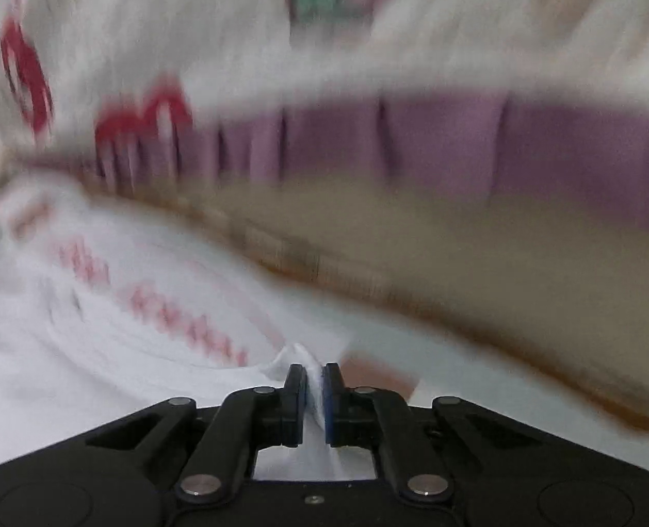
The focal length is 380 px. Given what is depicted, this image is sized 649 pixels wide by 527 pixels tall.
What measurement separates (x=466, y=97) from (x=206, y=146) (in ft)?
0.580

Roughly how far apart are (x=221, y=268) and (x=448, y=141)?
0.197 m

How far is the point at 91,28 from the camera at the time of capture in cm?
24.3

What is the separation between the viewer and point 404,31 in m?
0.143

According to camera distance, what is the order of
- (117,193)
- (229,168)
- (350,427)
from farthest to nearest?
(117,193) > (229,168) > (350,427)

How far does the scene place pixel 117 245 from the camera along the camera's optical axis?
0.320m

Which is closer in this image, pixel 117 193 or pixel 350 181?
pixel 350 181

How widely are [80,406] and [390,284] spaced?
0.687 ft

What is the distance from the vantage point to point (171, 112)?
252 mm

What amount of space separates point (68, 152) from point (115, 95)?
0.173 m

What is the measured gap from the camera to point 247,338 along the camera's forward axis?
0.237 meters

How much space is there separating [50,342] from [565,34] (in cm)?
35.0

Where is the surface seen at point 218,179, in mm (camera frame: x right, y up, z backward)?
(-74, 60, -260)

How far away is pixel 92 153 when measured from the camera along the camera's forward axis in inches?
13.82

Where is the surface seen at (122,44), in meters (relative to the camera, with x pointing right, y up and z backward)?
(-0.153, 0.172, -0.233)

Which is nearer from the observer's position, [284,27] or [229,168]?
[284,27]

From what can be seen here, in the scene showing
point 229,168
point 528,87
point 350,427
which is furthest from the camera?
point 229,168

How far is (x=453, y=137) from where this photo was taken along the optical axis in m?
0.150

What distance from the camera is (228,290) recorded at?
271 mm

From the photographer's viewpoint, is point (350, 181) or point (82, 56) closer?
point (350, 181)

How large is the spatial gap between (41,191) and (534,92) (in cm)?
57.8

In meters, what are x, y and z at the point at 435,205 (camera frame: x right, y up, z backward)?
(0.053, 0.028, -0.179)

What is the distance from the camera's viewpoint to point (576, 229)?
0.139m
